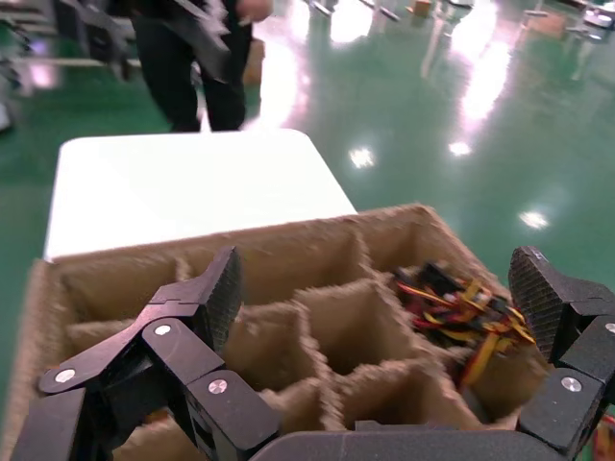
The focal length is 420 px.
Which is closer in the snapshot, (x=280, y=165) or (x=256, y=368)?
(x=256, y=368)

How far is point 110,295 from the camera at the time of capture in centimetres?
40.9

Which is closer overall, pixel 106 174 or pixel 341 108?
pixel 106 174

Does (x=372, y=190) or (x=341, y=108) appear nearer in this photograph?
(x=372, y=190)

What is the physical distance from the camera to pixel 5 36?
9.522 ft

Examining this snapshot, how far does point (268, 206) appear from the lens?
35.04 inches

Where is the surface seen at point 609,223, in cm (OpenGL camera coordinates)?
(170.4, 4.1, -219.9)

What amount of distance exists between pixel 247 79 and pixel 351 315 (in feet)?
9.385

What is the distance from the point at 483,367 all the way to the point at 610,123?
3.932 meters

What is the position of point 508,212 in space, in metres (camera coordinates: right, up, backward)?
(1.099, 0.097, -2.190)

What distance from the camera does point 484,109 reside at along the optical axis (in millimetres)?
3216

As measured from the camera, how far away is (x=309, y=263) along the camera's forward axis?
47.8 centimetres

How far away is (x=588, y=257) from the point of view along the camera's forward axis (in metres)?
1.954

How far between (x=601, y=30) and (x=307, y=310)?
7.842 meters

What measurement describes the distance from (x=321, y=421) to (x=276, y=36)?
4.077 meters

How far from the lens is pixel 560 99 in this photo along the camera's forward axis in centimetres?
358.6

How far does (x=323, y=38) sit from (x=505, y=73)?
181.9cm

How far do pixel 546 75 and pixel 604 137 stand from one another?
1335mm

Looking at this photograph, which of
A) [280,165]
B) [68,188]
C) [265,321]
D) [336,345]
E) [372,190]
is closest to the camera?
[265,321]

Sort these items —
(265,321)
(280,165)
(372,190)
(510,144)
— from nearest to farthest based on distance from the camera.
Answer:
(265,321) → (280,165) → (372,190) → (510,144)

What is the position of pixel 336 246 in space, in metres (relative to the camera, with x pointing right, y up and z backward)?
(0.034, -0.018, -0.477)

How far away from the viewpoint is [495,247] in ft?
6.433

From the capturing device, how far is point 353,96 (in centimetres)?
312.9
